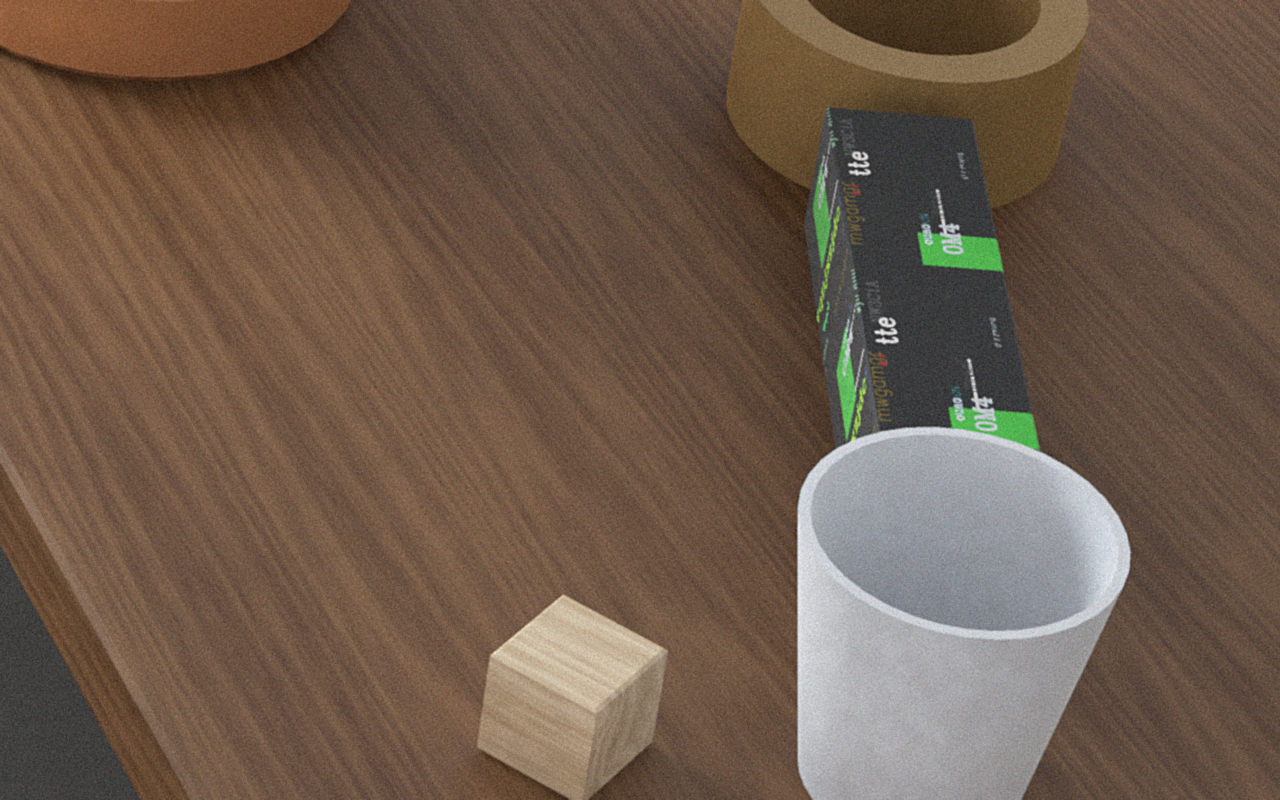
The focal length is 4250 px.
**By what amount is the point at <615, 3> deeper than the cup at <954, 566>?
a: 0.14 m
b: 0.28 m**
b

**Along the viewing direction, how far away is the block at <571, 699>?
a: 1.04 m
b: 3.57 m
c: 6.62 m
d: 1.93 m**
a

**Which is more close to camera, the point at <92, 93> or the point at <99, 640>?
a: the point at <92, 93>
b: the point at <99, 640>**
b

